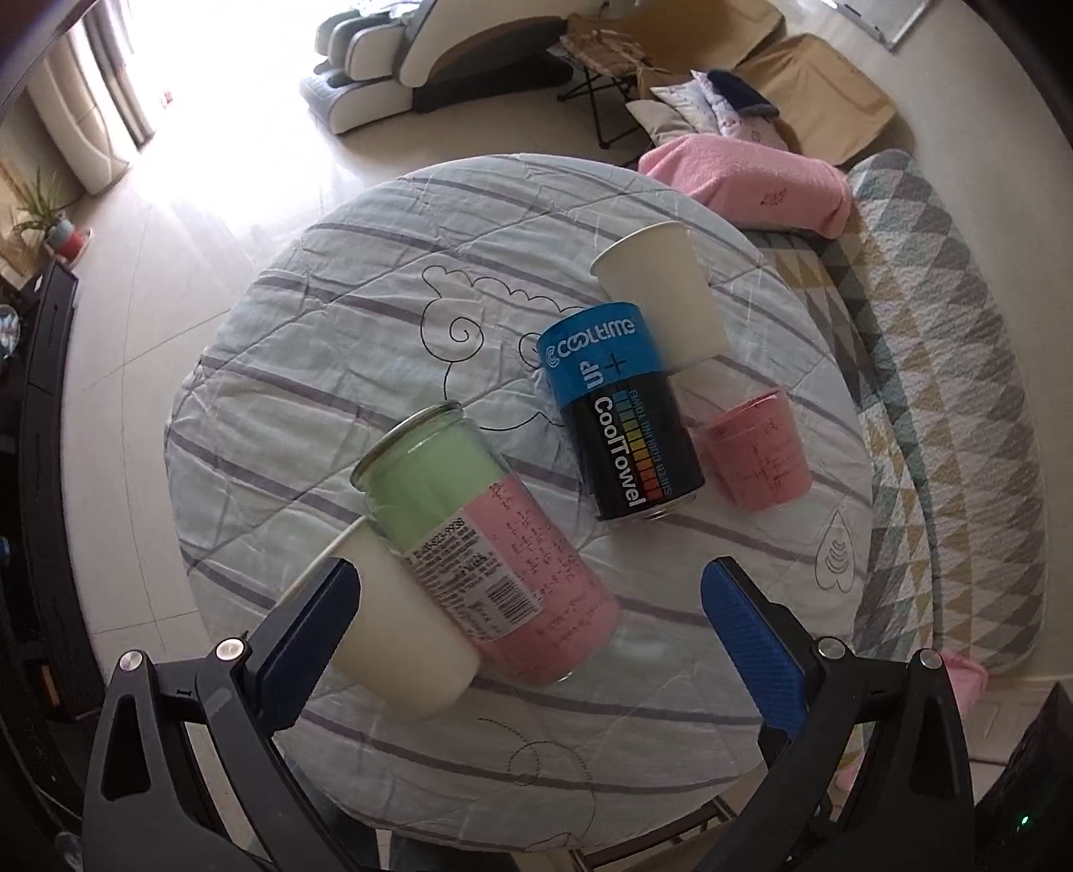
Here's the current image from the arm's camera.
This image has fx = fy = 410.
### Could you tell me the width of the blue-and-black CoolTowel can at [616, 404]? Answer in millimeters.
58 mm.

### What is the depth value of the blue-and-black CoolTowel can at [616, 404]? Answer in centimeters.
20 cm.

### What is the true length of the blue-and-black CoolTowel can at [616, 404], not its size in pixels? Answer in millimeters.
109 mm.

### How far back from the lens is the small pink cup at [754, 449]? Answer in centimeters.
21 cm.

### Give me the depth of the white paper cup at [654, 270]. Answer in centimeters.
22 cm.

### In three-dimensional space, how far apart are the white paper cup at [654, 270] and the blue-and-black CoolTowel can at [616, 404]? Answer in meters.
0.09 m.

